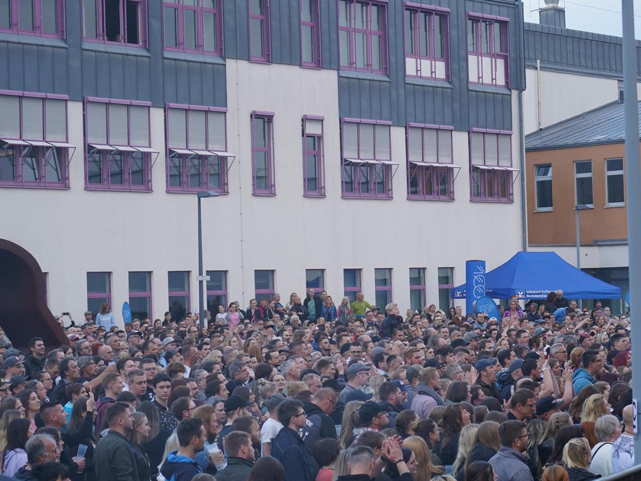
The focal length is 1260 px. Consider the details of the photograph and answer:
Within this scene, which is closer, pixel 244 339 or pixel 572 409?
pixel 572 409

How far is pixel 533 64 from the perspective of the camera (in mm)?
50716

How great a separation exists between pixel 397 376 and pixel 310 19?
26.0m

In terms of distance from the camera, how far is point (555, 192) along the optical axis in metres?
47.7

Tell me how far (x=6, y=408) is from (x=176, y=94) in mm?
24814

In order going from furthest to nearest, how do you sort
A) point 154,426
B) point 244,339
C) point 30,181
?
point 30,181
point 244,339
point 154,426

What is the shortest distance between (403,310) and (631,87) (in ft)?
105

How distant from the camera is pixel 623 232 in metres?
45.8

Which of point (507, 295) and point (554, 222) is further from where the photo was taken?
point (554, 222)

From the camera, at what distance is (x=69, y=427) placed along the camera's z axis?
11456mm

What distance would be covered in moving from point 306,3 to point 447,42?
5.77 meters

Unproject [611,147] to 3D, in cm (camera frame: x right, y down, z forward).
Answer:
(1080, -347, 4616)

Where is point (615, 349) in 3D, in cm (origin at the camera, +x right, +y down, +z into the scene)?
(415, 153, 1746)

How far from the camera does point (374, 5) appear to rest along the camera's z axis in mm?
40385

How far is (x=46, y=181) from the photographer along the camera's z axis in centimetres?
3317

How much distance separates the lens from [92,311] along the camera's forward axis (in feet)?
111

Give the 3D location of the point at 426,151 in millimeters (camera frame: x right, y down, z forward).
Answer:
(3521, -2933, 41564)

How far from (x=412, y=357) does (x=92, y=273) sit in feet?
61.5

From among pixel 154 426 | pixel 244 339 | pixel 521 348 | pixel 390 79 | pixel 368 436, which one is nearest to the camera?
pixel 368 436

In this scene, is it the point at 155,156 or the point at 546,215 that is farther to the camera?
the point at 546,215

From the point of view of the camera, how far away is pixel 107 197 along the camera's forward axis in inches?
1344

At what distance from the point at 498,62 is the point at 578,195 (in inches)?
260

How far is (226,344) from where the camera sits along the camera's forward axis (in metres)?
21.3
